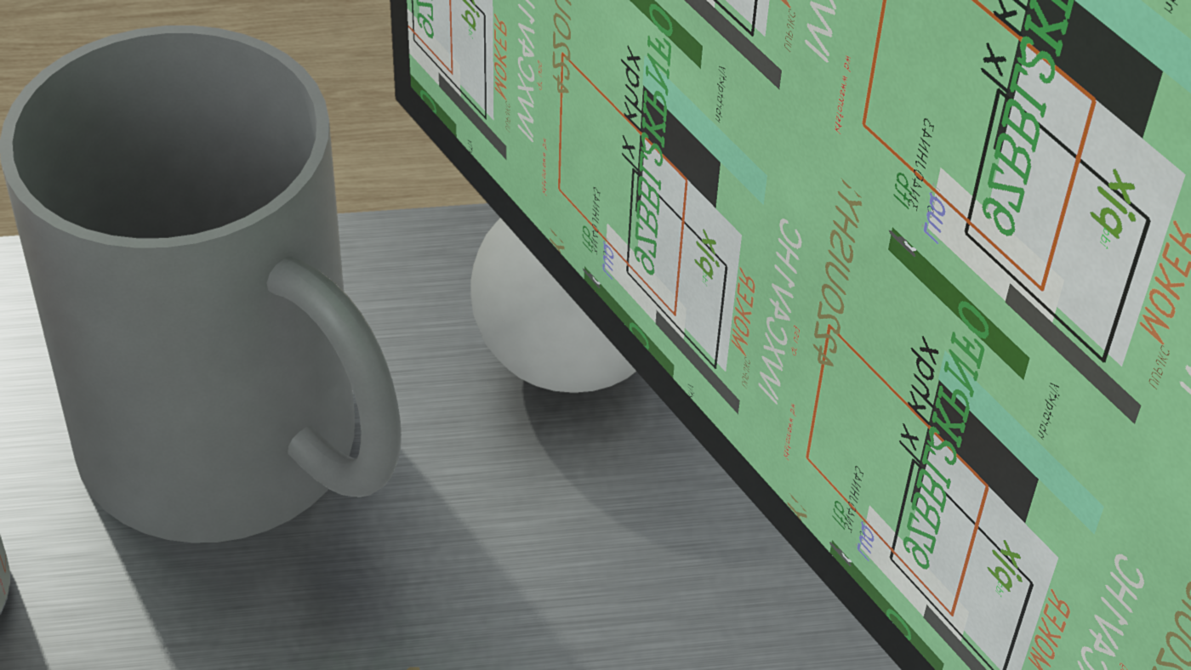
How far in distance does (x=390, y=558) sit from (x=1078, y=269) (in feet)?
1.004

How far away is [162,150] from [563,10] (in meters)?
0.195

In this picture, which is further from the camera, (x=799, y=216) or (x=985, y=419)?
(x=799, y=216)

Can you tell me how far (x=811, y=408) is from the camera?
38.5 cm

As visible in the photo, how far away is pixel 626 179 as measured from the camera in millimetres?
411

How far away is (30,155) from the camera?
52.5 cm

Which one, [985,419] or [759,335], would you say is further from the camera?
[759,335]

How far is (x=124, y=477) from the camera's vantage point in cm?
55.7

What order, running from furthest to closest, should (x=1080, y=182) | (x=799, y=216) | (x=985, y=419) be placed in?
(x=799, y=216) > (x=985, y=419) > (x=1080, y=182)

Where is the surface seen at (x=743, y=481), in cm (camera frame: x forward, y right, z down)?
(42.3, 3.0, 2.9)

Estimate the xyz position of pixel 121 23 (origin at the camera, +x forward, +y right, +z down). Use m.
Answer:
(1.774, -0.398, -0.261)

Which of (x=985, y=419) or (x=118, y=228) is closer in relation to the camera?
(x=985, y=419)

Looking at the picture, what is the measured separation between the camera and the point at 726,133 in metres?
0.369

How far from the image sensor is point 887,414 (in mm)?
362

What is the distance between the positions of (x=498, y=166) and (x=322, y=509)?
6.12 inches

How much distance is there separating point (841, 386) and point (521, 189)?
0.363 ft

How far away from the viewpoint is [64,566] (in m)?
0.565

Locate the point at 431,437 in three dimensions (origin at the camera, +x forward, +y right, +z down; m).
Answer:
(0.599, -0.046, 0.029)

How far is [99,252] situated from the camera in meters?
0.489

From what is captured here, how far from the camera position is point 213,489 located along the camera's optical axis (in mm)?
555

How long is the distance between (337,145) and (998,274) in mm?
1400

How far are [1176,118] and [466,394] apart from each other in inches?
14.21

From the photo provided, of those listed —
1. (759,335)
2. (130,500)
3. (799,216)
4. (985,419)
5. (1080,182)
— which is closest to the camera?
(1080,182)
